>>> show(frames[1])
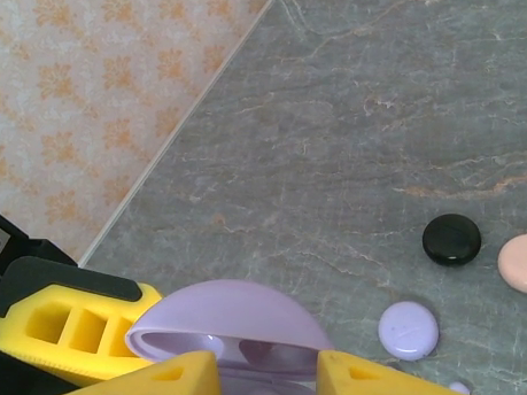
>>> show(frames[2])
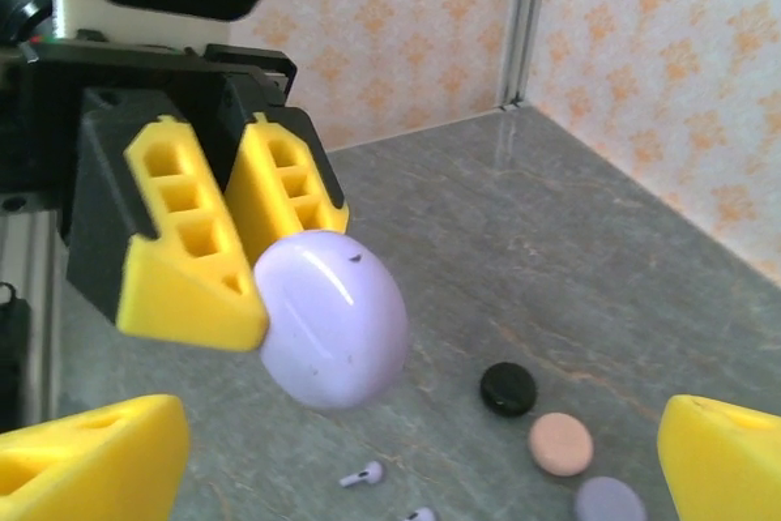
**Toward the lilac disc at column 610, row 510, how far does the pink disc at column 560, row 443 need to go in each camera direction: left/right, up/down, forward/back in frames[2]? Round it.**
0.03 metres to the right; 0.03 metres down; 0.04 metres back.

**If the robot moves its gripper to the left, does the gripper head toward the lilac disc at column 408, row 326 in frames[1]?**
No.

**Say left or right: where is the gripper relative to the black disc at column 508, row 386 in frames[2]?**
Left.

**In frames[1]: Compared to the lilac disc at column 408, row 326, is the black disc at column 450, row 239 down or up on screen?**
Up.

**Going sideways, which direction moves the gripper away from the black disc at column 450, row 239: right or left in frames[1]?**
Left.

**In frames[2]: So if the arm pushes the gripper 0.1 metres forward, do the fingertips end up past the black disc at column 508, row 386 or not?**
No.

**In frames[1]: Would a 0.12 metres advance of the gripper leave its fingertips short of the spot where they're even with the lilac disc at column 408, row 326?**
Yes.

